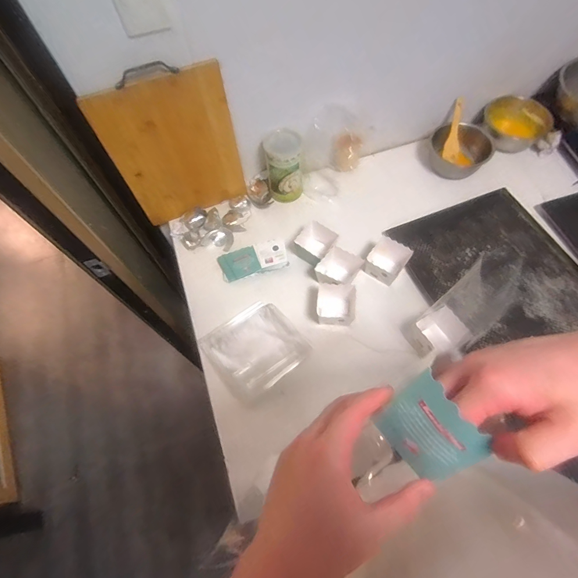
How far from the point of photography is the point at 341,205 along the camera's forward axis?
43.16 inches

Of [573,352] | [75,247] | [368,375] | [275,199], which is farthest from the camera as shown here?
[275,199]

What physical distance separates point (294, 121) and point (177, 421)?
4.735ft

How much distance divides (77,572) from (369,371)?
144.7 cm

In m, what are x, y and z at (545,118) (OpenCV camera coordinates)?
(0.810, -0.540, 1.108)

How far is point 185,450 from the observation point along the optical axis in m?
1.646

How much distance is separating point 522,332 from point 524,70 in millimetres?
1048

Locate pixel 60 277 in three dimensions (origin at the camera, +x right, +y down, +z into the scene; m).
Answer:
(-1.311, -0.068, 2.007)

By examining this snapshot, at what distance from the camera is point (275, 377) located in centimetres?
83.3

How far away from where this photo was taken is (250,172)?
42.69 inches

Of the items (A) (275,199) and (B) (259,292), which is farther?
(A) (275,199)

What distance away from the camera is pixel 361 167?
3.663ft

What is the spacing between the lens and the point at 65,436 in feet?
5.334

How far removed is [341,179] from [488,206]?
0.441 metres

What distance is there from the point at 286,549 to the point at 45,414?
1855mm

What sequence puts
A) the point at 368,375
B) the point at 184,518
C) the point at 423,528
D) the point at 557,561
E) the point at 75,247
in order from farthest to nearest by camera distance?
the point at 184,518
the point at 368,375
the point at 75,247
the point at 423,528
the point at 557,561

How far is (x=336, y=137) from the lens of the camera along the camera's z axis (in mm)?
991

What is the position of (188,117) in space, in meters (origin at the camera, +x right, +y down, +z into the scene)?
(-0.240, -0.407, 0.832)

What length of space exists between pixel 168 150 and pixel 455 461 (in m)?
0.899

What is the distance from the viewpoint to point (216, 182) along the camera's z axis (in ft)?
3.349

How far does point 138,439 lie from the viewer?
5.406 ft

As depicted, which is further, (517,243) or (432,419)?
(517,243)

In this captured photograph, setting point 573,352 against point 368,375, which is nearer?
point 573,352
